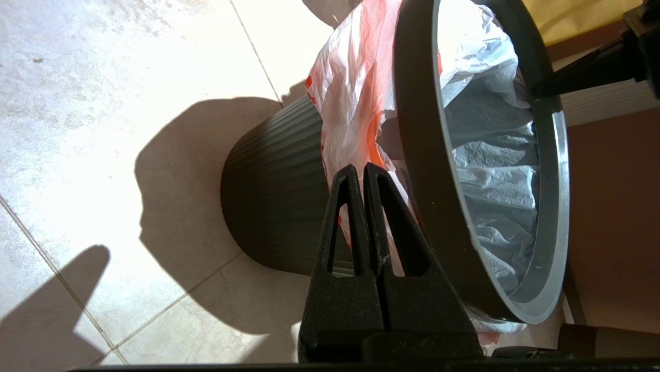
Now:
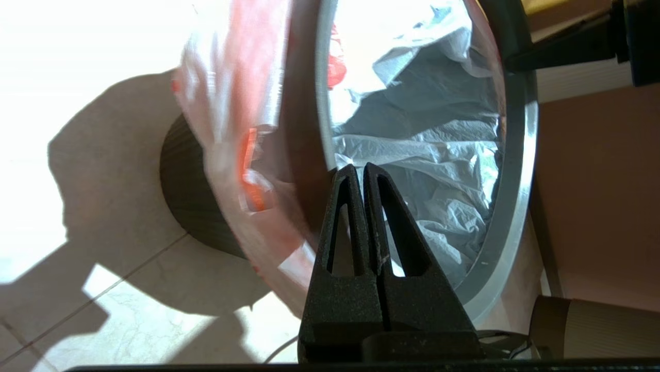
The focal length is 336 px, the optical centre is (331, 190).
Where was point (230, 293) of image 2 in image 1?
[283, 308]
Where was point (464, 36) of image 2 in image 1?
[512, 68]
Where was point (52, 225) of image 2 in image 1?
[137, 235]
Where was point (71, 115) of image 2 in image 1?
[156, 137]
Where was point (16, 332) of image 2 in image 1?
[105, 335]
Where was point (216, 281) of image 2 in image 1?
[271, 295]
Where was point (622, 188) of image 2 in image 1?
[638, 211]
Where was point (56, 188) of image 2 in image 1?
[141, 202]
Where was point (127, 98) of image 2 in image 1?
[199, 124]
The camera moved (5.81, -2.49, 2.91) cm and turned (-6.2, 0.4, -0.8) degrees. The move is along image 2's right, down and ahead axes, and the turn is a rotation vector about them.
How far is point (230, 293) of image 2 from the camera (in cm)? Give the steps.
Same point in image 1: (283, 308)
Lens distortion: small
Without the rotation = (283, 308) rotated by (6.2, -0.4, 0.8) degrees = (281, 268)
Disparity in x = 281 - 230 = 51 px
Pixels from centre = 281 - 331 = -50 px
Depth = (focal length × move right - pixels from centre × move ahead) / disparity = (336 × 5.81 - (-50) × 2.91) / 51 = (1952.16 - (-145.5)) / 51 = 2097.66 / 51 = 41.1 cm
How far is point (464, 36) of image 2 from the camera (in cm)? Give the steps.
Same point in image 1: (512, 68)
Lens distortion: small
Without the rotation = (512, 68) rotated by (6.2, -0.4, 0.8) degrees = (519, 28)
Disparity in x = 519 - 464 = 55 px
Pixels from centre = 519 - 331 = 188 px
Depth = (focal length × move right - pixels from centre × move ahead) / disparity = (336 × 5.81 - 188 × 2.91) / 55 = (1952.16 - 547.08) / 55 = 1405.08 / 55 = 25.5 cm
